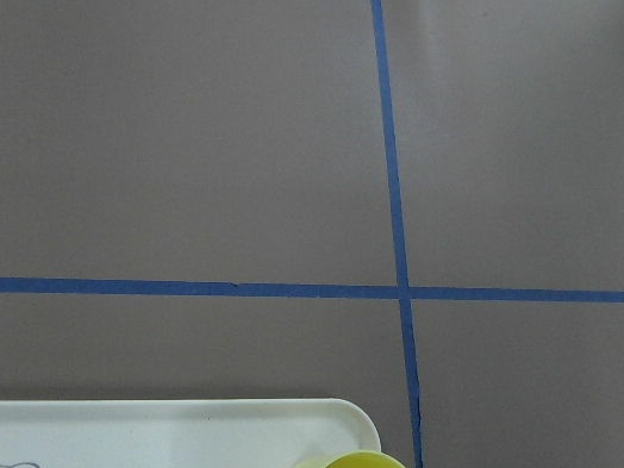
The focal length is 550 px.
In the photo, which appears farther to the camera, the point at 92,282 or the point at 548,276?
the point at 548,276

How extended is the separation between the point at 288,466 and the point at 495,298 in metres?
0.217

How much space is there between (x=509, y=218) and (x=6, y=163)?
0.399 metres

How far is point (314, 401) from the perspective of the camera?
0.382 meters

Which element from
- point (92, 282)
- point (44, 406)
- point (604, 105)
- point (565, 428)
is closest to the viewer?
point (44, 406)

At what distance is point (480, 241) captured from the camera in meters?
0.472

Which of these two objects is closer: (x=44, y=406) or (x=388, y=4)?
(x=44, y=406)

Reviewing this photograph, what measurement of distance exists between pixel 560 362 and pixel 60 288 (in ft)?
1.280

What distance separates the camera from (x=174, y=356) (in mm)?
369

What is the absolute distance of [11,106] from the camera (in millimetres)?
385

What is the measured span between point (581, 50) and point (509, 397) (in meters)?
0.370

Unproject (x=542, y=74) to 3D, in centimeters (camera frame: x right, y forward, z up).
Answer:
(22.6, 55.4, 15.7)

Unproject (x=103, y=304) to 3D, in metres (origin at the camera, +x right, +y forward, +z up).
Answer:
(-0.139, 0.365, -0.047)

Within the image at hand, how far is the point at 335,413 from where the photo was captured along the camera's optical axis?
1.272 ft

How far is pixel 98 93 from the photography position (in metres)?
0.408

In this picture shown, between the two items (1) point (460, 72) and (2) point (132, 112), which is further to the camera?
(1) point (460, 72)

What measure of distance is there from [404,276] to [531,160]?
0.594 feet

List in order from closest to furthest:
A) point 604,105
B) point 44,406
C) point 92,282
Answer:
1. point 44,406
2. point 92,282
3. point 604,105

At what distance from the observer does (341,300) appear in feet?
1.371

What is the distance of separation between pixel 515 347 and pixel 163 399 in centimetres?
27.8

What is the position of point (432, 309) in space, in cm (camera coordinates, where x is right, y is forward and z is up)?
(9.5, 44.0, -5.9)

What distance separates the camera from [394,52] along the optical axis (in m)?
0.505

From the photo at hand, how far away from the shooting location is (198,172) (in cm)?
41.3
